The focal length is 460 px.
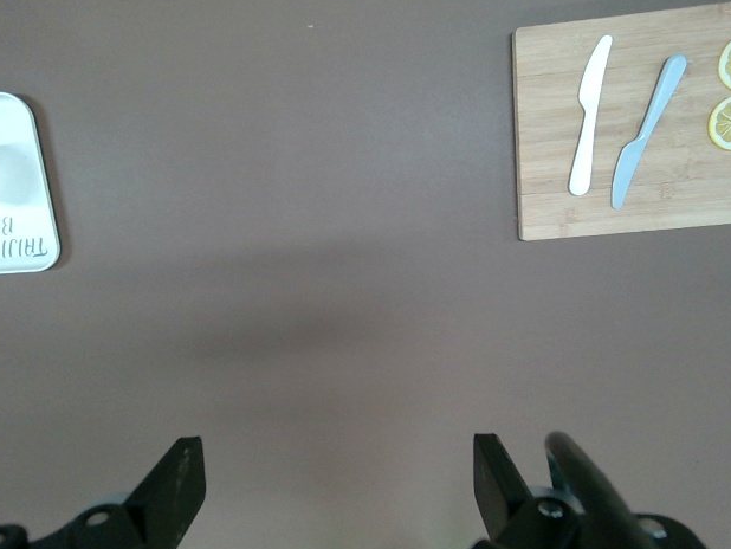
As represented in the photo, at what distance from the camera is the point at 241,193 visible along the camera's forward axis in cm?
56.6

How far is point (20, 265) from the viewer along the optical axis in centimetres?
59.6

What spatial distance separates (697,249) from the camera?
21.47 inches

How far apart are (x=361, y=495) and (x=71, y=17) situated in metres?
0.71

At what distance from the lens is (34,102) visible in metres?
0.56

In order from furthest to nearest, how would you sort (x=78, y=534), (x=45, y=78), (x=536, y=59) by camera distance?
(x=45, y=78) > (x=536, y=59) > (x=78, y=534)

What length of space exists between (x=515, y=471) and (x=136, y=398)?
62.8 cm

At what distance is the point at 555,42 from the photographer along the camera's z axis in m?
0.50

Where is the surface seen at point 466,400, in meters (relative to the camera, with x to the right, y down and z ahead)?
(0.133, 0.165, 0.599)

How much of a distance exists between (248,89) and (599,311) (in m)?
0.51

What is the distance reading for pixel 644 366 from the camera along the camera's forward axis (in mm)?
577

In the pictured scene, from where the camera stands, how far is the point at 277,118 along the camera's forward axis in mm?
546

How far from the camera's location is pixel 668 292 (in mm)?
557

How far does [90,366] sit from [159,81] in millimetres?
387

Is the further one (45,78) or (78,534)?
(45,78)

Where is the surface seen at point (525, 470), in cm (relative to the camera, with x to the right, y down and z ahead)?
(21.6, 26.4, 61.3)

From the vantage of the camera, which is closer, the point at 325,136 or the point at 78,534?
the point at 78,534

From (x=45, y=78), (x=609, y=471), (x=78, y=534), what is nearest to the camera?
(x=78, y=534)

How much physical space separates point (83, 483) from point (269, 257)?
439mm

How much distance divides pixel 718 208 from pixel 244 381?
0.62 m

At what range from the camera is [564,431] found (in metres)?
0.60

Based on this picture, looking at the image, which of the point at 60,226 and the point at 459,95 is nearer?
the point at 459,95

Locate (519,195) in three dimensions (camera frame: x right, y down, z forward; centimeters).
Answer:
(18.2, -9.3, 53.9)
